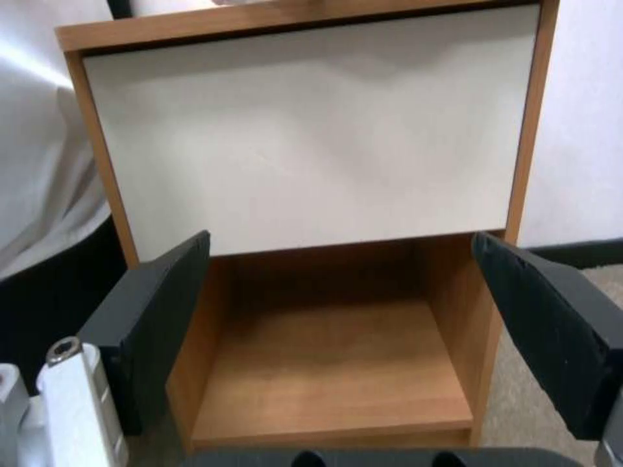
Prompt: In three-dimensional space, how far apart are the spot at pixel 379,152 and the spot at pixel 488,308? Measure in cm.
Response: 19 centimeters

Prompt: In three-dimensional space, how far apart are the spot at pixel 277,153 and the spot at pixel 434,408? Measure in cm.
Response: 33 centimeters

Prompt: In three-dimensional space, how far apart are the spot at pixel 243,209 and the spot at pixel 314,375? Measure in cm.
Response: 26 centimeters

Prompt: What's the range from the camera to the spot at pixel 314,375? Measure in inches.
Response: 19 inches

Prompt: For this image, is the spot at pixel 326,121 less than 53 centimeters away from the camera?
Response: yes

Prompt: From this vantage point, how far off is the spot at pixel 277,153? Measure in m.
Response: 0.27 meters

